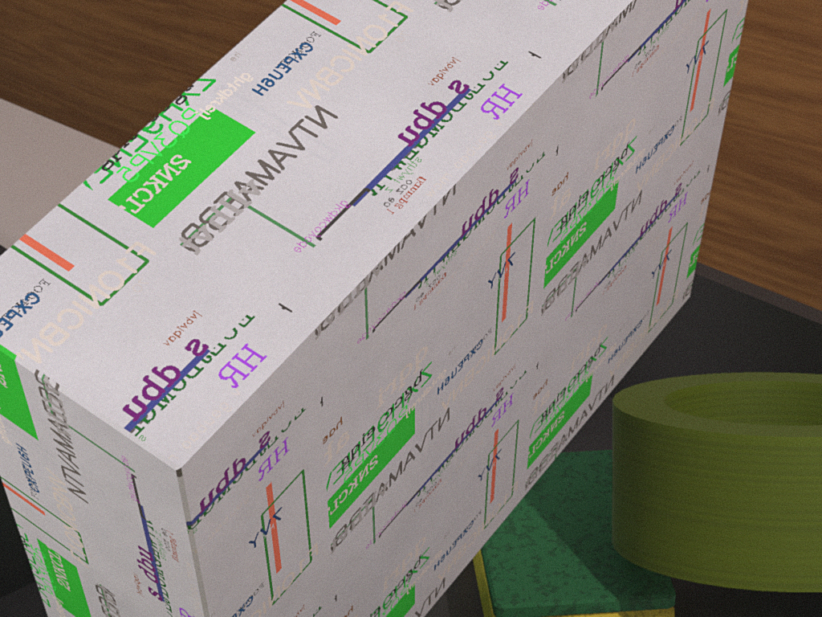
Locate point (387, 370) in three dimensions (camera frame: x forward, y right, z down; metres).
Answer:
(0.409, -0.005, 0.014)

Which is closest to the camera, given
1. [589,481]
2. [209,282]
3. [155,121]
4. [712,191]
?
[209,282]

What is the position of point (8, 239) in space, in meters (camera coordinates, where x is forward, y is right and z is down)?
(0.941, -0.202, -0.035)

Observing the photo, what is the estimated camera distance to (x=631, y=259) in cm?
52.1

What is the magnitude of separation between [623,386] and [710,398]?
0.419ft

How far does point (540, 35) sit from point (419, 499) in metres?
0.13

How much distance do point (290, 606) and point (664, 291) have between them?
18.4 centimetres

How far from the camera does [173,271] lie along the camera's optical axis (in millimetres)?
375

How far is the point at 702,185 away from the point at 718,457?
86 mm

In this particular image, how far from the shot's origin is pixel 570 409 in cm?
54.5

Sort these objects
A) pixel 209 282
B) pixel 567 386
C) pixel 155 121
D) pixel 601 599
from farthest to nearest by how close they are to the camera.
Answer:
pixel 601 599, pixel 567 386, pixel 155 121, pixel 209 282

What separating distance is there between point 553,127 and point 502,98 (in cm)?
2.1

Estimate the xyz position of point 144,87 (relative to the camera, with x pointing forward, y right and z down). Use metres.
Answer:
(1.423, -0.203, -0.167)

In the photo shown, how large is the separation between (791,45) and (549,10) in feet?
1.97

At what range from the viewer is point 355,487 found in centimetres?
42.9

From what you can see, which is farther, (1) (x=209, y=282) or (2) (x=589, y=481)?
(2) (x=589, y=481)

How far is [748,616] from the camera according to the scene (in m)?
0.65

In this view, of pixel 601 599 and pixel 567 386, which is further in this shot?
pixel 601 599

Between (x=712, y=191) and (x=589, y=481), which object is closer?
(x=589, y=481)

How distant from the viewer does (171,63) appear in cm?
138.7

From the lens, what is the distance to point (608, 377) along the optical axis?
0.56m

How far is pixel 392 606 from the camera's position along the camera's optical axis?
0.50m

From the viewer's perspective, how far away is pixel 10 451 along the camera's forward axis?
0.40 meters
